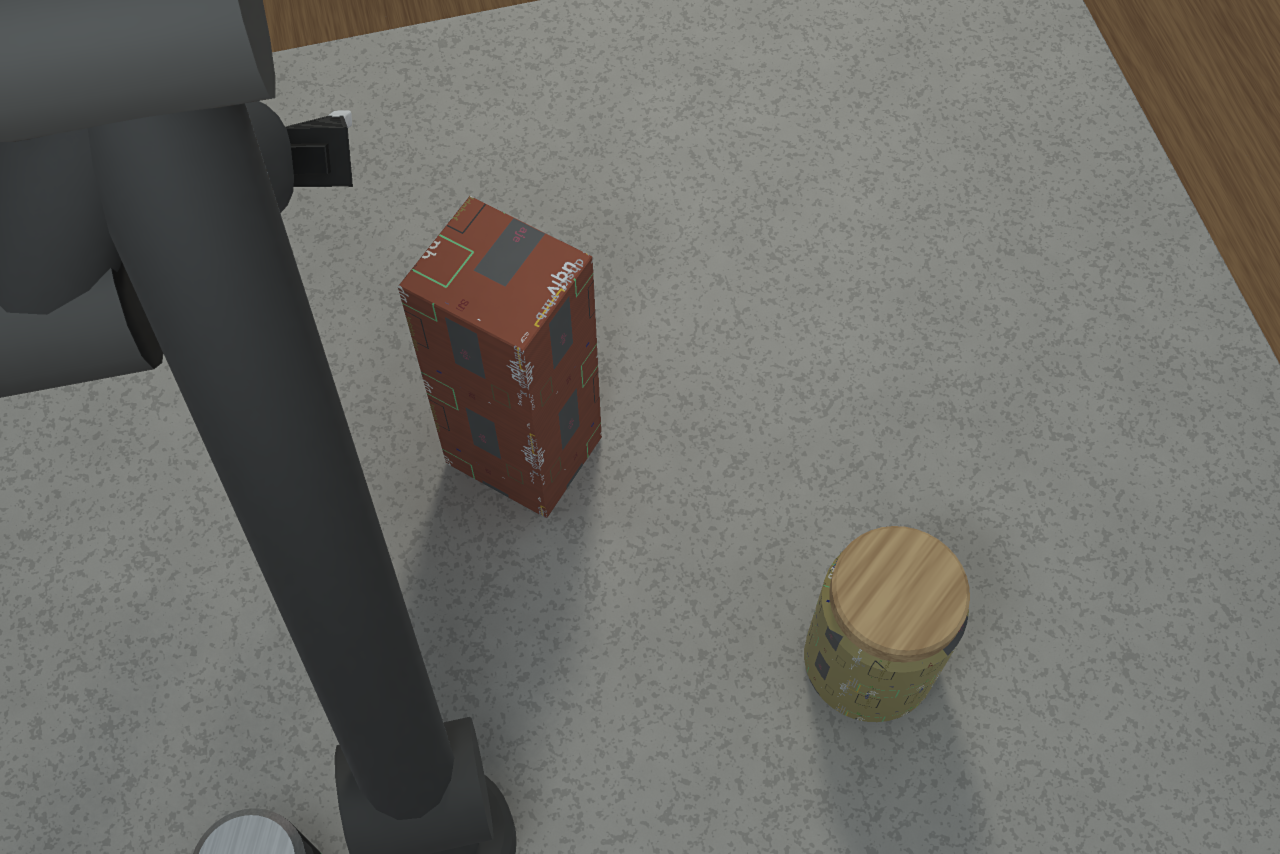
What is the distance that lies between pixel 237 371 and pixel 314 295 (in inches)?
21.82

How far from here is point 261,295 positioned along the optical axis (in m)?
0.396

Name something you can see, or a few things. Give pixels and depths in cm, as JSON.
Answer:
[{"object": "jar", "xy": [886, 623], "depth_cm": 72.2}]

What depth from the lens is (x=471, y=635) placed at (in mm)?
842

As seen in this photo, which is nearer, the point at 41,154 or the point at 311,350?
the point at 41,154

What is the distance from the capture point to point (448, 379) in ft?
2.552

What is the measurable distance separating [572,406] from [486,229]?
5.07 inches

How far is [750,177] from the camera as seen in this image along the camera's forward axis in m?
0.995

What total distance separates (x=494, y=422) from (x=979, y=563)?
1.003 feet

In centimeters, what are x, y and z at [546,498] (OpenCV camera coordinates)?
(-5.6, 4.3, 85.4)

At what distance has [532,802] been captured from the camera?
0.797m

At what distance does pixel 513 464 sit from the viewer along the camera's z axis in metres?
0.830

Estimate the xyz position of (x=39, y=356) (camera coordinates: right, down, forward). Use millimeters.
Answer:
(-171, -20, 408)

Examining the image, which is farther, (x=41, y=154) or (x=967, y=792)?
(x=967, y=792)

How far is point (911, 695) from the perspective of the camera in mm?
774

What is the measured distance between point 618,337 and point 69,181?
0.592m

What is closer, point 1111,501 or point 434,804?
point 434,804

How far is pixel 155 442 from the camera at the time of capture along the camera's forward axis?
900 millimetres
